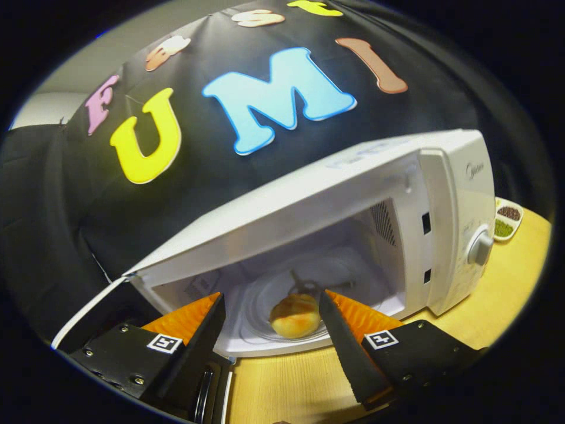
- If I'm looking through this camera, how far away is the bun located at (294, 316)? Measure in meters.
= 0.194
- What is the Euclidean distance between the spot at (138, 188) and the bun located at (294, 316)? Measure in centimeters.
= 62.1
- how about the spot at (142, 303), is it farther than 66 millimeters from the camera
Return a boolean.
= True
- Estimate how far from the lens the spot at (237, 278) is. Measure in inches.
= 14.9
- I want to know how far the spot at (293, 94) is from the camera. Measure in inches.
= 16.2
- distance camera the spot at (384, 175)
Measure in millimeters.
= 124
